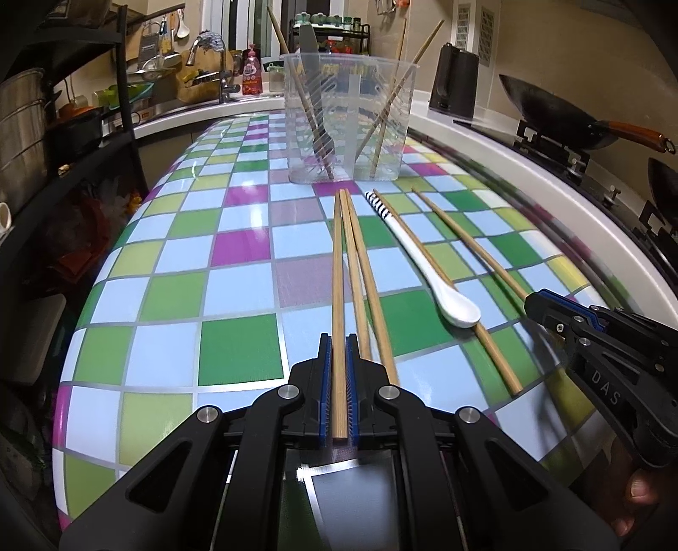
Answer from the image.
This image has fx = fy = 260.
[request] Give me the depth of the white spoon at (428, 271).
(A) 5 cm
(B) 18 cm
(C) 9 cm
[reply] B
[request] Taking depth into account, what's the distance between the chequered cloth at (177, 297) and the white spoon at (428, 271)?
(A) 10 cm
(B) 31 cm
(C) 6 cm
(D) 18 cm
[reply] D
[request] Can you tell if point (323, 137) is more than 10 cm away from the camera?
(A) Yes
(B) No
[reply] A
[request] Quick one: the chequered cloth at (177, 297) or point (133, 229), which is farther out from the camera?
(A) the chequered cloth at (177, 297)
(B) point (133, 229)
[reply] B
[request] Along the viewing direction, how far away is point (314, 62)?
(A) 11 cm
(B) 20 cm
[reply] B
[request] How much distance lies between point (314, 62) and point (358, 319), point to point?
(A) 46 cm
(B) 25 cm
[reply] B
[request] What's the camera depth reading for point (358, 319)?
(A) 24 cm
(B) 15 cm
(C) 40 cm
[reply] B
